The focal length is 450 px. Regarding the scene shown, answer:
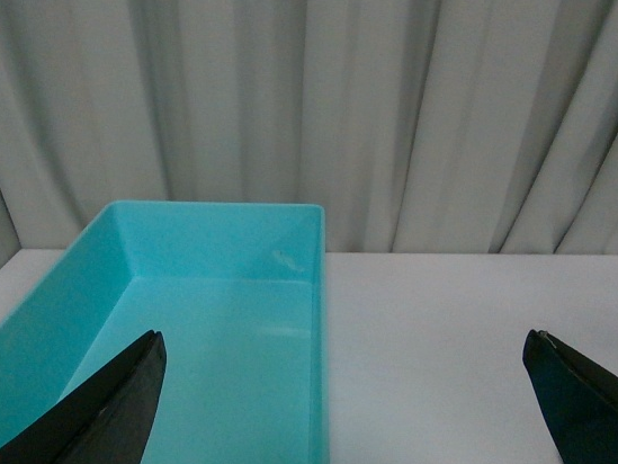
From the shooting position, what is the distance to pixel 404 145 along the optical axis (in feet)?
1.74

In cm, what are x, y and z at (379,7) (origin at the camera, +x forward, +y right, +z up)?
(43.9, 6.9, 21.8)

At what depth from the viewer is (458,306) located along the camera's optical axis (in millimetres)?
523

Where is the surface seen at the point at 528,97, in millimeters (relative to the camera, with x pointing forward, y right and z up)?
(485, 235, 144)

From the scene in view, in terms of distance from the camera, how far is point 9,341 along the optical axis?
1.063 feet

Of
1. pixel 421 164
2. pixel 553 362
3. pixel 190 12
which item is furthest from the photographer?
pixel 421 164

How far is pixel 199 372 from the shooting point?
41.7 centimetres

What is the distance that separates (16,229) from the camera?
0.58 meters

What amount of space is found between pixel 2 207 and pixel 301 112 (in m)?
0.40

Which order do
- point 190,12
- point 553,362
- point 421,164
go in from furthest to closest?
point 421,164 → point 190,12 → point 553,362

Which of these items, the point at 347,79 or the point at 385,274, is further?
the point at 385,274

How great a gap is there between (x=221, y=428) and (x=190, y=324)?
135mm

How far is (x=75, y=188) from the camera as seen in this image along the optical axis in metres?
0.55

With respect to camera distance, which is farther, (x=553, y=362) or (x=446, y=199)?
(x=446, y=199)

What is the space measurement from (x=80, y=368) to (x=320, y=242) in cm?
25.7

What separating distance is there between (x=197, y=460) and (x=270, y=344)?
136mm

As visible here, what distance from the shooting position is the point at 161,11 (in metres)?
0.44

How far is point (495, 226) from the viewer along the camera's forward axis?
0.59m

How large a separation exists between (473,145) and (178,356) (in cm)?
39.2

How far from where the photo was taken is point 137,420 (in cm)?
8.5

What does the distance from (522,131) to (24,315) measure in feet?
1.71

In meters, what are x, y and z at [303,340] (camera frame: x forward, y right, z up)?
(0.458, -0.006, -0.111)

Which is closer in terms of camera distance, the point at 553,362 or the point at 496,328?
the point at 553,362
